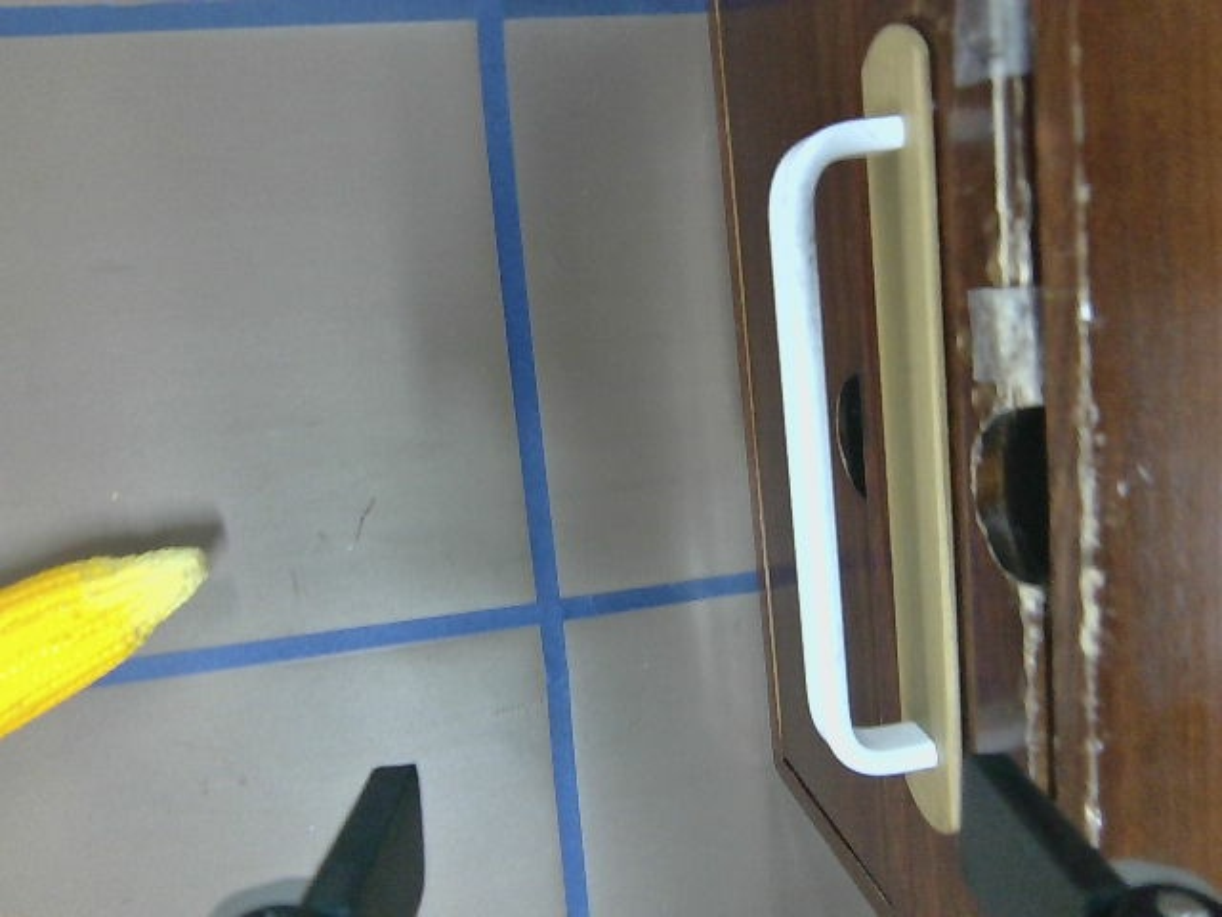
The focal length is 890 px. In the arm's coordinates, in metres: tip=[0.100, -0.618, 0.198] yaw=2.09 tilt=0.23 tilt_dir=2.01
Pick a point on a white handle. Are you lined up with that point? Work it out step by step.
White handle: at (898, 746)
Going straight down, the gripper lands at: (530, 533)
Error right in the image ≈ 0.078 m
Error up in the image ≈ -0.029 m
Image right, in the arm's axes = (cos(yaw), sin(yaw)) = (cos(2.09), sin(2.09)) = (-0.496, 0.868)
Image up, in the arm's axes = (-sin(yaw), cos(yaw)) = (-0.868, -0.496)
Move = error right × image right + error up × image up = 0.078 × (-0.496, 0.868) + (-0.029) × (-0.868, -0.496) = (-0.014, 0.082) m
New position = tip + move = (0.100, -0.618) + (-0.014, 0.082) = (0.086, -0.536) m
Length of the move = √((-0.014)² + 0.082²) = 0.083 m
Lined up (within 0.02 m)? 0.083 ≥ 0.02, so no
